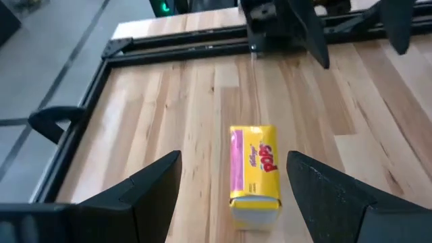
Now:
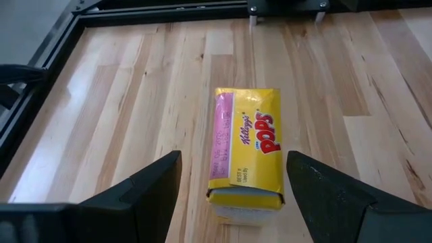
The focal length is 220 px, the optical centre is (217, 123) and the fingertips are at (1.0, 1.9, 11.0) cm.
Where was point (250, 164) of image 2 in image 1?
[257, 179]
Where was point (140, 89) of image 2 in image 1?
[163, 119]
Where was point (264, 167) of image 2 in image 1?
[267, 181]
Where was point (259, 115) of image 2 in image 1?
[262, 145]
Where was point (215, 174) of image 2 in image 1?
[234, 187]
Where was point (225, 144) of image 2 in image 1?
[239, 166]
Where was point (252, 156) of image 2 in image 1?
[258, 174]
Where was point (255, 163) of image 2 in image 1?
[261, 179]
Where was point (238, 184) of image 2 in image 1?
[250, 194]
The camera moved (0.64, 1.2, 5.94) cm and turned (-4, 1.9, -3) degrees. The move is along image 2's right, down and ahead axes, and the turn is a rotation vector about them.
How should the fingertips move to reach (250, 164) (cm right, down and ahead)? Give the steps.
Same point in image 1: (257, 179)
Lens distortion: small
Without the rotation = (257, 179) rotated by (4, -1.9, 3) degrees = (246, 164)
Shift in x = 246 - 250 = -4 px, too small to triangulate
Depth ≈ 10.9 cm
Right of the camera = (x - centre x) × depth / focal length = (250 - 217) × 10.9 / 220 = 1.6 cm
Down from the camera = (y - centre y) × depth / focal length = (164 - 123) × 10.9 / 220 = 2.0 cm
Offset = (right, down, depth) - fingertips = (1.6, 2.0, 10.9) - (1.0, 1.9, 11.0) = (0.6, 0.1, -0.1) cm
Would the fingertips close on that exact spot? yes
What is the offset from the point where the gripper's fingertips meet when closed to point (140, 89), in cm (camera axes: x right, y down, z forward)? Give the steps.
Same point in image 1: (163, 119)
Lens distortion: small
Without the rotation = (163, 119) rotated by (4, -1.9, 3) degrees = (156, 100)
Shift in x = 156 - 140 = 16 px
Pixels from centre = 156 - 217 = -61 px
Depth = (focal length × move right - pixels from centre × move ahead) / shift = (220 × 0.64 - (-61) × 5.94) / 16 = (140.8 - (-362.34)) / 16 = 503.14 / 16 = 31.4 cm
Right of the camera = (x - centre x) × depth / focal length = (140 - 217) × 31.4 / 220 = -11.0 cm
Down from the camera = (y - centre y) × depth / focal length = (89 - 123) × 31.4 / 220 = -4.9 cm
Offset = (right, down, depth) - fingertips = (-11.0, -4.9, 31.4) - (1.0, 1.9, 11.0) = (-12.0, -6.8, 20.4) cm
Would the fingertips close on that exact spot? no
